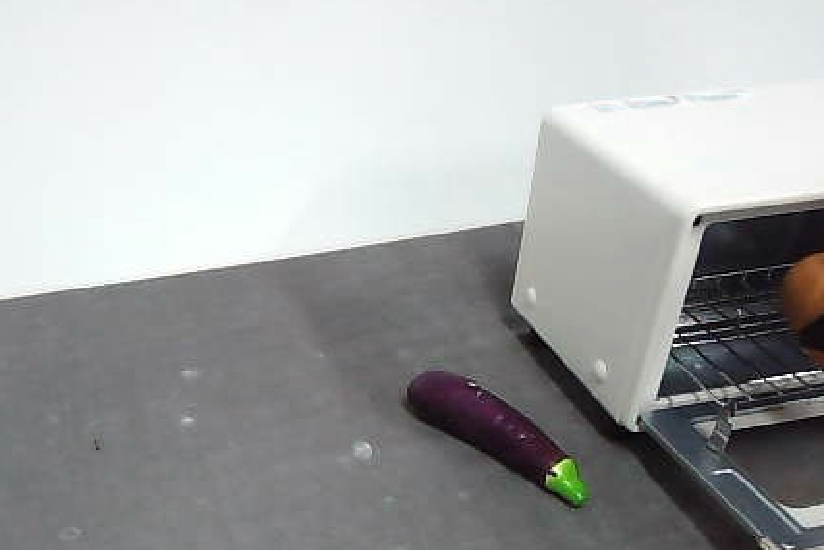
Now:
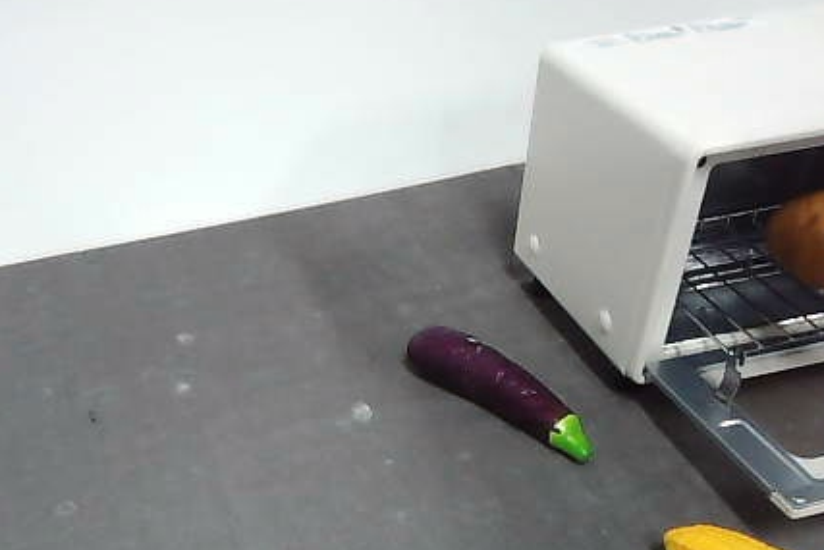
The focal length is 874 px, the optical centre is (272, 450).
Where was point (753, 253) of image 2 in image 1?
[742, 313]
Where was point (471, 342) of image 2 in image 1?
[471, 386]
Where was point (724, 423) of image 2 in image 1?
[715, 472]
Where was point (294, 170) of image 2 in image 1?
[300, 218]
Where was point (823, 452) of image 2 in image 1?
[811, 502]
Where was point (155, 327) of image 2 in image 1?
[161, 361]
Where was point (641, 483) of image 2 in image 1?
[635, 528]
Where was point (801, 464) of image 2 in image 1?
[790, 513]
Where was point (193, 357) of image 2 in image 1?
[198, 392]
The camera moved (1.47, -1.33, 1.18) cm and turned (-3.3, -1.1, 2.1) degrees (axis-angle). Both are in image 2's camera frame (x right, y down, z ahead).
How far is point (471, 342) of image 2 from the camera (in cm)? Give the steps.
Same point in image 1: (471, 386)
Lens distortion: small
Without the rotation = (471, 386) rotated by (3.3, 1.1, -2.1) degrees = (487, 327)
Shift in x = 487 - 471 = 16 px
Pixels from centre = 487 - 272 = 215 px
Depth = (focal length × move right - pixels from centre × move ahead) / shift = (874 × 1.47 - 215 × 1.18) / 16 = (1284.78 - 253.7) / 16 = 1031.08 / 16 = 64.4 cm
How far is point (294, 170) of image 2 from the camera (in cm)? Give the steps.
Same point in image 1: (300, 218)
Lens distortion: small
Without the rotation = (300, 218) rotated by (3.3, 1.1, -2.1) degrees = (308, 162)
Shift in x = 308 - 294 = 14 px
Pixels from centre = 308 - 272 = 36 px
Depth = (focal length × move right - pixels from centre × move ahead) / shift = (874 × 1.47 - 36 × 1.18) / 14 = (1284.78 - 42.48) / 14 = 1242.3 / 14 = 88.7 cm
